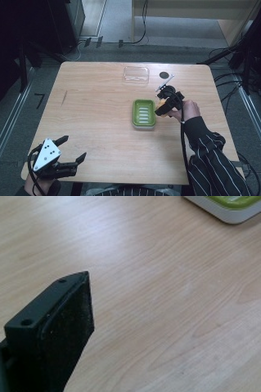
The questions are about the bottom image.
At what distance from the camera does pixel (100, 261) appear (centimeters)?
Close to 32.9 cm.
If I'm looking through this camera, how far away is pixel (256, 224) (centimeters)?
The depth is 31.5 cm.
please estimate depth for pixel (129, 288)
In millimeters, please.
It's roughly 294 mm from the lens.
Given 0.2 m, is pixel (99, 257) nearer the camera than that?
no
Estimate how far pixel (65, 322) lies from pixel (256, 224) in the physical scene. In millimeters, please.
It comes to 311 mm.
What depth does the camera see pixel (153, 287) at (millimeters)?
That's 288 mm.
